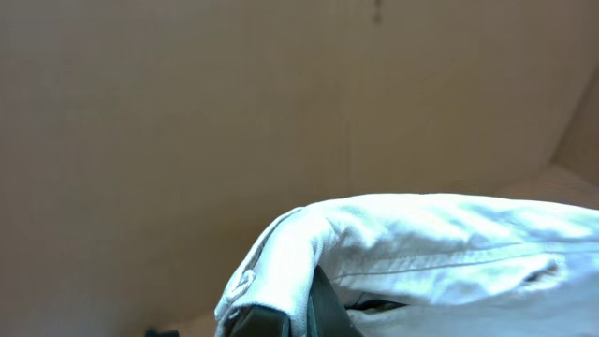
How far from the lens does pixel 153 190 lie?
447mm

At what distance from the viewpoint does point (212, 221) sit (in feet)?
1.725

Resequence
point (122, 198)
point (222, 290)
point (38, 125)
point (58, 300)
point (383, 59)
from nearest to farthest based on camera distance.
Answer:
point (38, 125)
point (122, 198)
point (383, 59)
point (58, 300)
point (222, 290)

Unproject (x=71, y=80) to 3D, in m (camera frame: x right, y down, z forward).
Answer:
(-0.248, -0.097, 0.325)

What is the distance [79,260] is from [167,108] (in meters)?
0.297

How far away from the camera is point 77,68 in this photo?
0.322 metres

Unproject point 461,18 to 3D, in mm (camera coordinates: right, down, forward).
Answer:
(254, -238, 474)

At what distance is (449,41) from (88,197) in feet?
1.953

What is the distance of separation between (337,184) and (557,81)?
1.815ft

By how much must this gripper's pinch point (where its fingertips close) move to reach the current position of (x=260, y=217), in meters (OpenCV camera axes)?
(-0.074, 0.056, 0.472)

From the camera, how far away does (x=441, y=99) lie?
56.6 centimetres

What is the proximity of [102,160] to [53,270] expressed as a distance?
0.220m

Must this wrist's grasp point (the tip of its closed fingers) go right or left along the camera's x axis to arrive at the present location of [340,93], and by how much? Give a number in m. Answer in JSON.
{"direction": "right", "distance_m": 0.062}

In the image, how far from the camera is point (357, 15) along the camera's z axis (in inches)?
16.04

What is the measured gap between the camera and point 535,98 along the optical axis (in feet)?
2.224

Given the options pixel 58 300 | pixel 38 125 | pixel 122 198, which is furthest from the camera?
pixel 58 300

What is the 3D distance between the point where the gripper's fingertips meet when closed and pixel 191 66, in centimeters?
33.9

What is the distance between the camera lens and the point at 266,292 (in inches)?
2.80

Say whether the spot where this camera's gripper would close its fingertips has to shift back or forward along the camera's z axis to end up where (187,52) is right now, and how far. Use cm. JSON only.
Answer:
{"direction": "forward", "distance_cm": 25.9}

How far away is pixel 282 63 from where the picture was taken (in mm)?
407

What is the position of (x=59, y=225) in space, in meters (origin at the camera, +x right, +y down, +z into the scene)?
(-0.339, 0.078, 0.422)

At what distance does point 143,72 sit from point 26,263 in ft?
1.126

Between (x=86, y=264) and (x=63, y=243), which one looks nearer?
(x=63, y=243)

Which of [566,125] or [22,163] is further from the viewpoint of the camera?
[566,125]

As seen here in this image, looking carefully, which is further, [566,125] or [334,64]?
[566,125]

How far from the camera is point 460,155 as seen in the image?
27.41 inches

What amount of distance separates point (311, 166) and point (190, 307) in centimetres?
41.5
